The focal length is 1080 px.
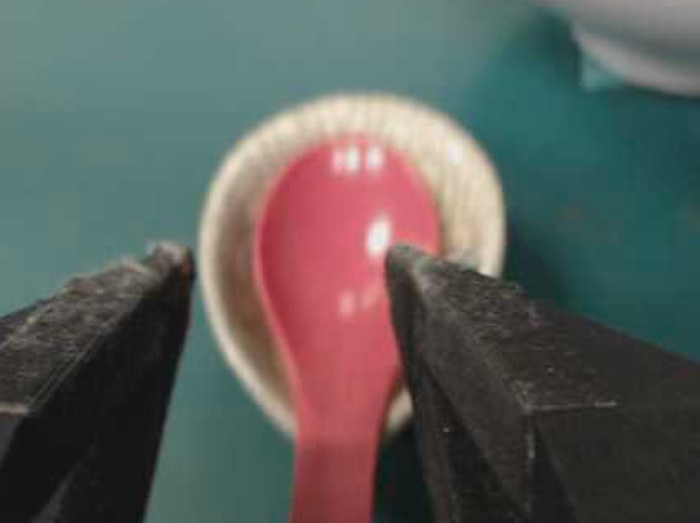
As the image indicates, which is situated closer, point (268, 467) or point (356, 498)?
point (356, 498)

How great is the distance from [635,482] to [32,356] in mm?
59

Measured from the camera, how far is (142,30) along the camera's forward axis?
1.047 feet

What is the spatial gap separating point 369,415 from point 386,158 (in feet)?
0.235

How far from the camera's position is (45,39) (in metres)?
0.319

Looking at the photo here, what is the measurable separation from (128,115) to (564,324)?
0.654ft

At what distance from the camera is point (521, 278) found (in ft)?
0.817

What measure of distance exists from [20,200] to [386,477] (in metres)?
0.123

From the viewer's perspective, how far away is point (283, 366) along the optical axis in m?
0.210

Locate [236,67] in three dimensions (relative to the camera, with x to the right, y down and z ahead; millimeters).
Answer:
(-32, -55, 305)

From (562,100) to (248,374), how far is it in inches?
5.05

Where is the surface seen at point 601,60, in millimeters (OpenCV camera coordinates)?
(66, -53, 284)

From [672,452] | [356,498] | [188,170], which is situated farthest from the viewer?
[188,170]

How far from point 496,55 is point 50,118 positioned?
125mm

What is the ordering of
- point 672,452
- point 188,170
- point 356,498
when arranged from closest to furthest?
point 672,452 → point 356,498 → point 188,170

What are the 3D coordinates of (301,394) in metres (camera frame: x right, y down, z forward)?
(-0.009, 0.024, 0.195)

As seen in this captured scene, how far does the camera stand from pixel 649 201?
0.861 ft

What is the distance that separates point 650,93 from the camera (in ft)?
0.943

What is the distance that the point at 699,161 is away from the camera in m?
0.270

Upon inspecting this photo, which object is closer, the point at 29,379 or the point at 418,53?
the point at 29,379

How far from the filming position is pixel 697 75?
26.9 cm

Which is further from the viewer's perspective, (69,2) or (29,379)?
(69,2)

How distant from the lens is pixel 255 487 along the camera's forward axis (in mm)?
217
